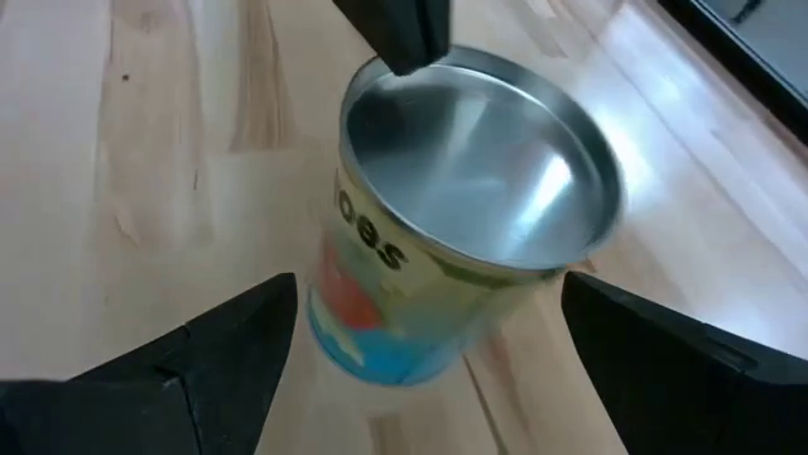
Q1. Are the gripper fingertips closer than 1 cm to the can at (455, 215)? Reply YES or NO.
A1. NO

